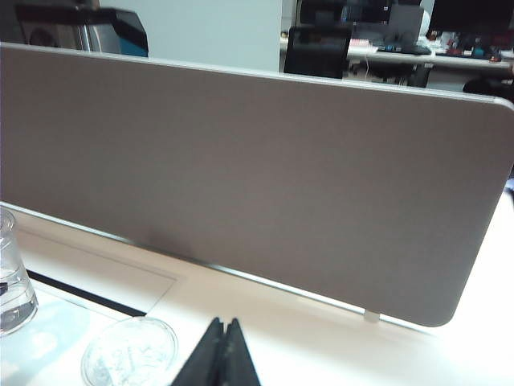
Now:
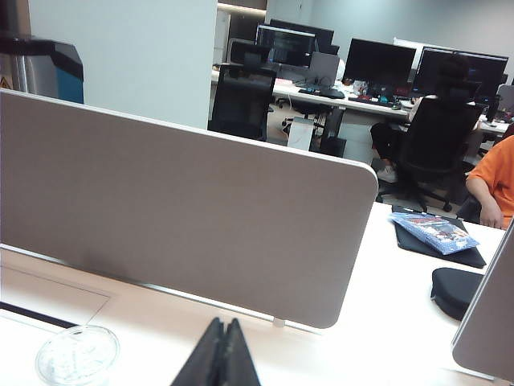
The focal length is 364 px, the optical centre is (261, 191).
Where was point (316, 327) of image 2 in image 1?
[421, 325]
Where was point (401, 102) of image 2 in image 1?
[501, 53]
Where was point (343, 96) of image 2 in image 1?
[429, 52]
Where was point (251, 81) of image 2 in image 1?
[323, 45]
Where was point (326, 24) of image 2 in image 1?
out of view
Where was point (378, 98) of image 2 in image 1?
[472, 51]
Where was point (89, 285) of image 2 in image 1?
[154, 266]
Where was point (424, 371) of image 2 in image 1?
out of view
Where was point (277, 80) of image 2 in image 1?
[352, 40]
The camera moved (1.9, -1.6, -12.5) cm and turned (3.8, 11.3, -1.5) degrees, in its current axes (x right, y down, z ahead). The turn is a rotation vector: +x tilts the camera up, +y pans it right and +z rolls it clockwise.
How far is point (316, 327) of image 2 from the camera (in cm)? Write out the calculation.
In image 1: (421, 325)
Lens distortion: small
Without the rotation = (421, 325) rotated by (-3.8, -11.3, 1.5) degrees = (341, 347)
Parallax in x = 341 − 316 = 25 px
Pixels from centre = 341 − 261 = 80 px
Depth = (focal length × move right − pixels from centre × move ahead) ÷ parallax = (364 × 1.9 − 80 × (-12.5)) ÷ 25 = (691.6 − (-1000)) ÷ 25 = 1691.6 ÷ 25 = 67.7 cm
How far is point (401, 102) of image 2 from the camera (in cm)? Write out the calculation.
In image 1: (501, 53)
Lens distortion: small
Without the rotation = (501, 53) rotated by (-3.8, -11.3, 1.5) degrees = (408, 97)
Parallax in x = 408 − 401 = 7 px, too small to triangulate
Depth by eye ≈ 362.1 cm
